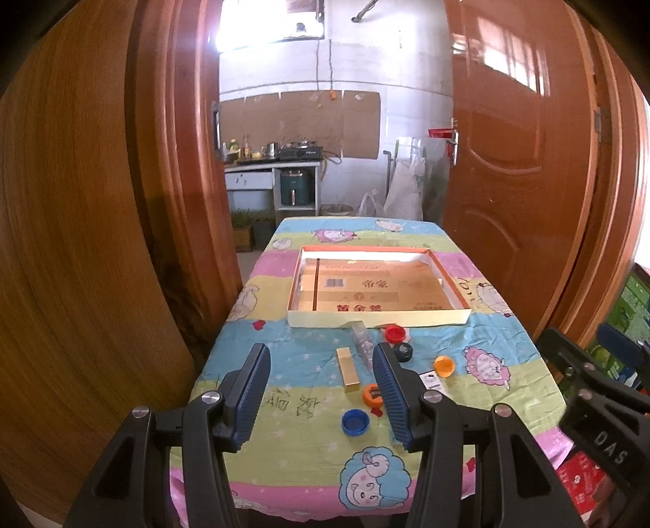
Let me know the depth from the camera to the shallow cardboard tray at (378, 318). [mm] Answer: Maybe 368 mm.
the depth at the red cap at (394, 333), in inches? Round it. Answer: Somewhere near 14 in.
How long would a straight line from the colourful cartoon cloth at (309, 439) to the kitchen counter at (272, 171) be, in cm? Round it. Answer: About 180 cm, straight-line.
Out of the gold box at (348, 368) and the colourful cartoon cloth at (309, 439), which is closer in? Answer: That would be the colourful cartoon cloth.
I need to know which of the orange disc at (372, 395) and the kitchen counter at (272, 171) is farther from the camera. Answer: It's the kitchen counter.
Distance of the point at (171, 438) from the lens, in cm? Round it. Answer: Looks like 6 cm.
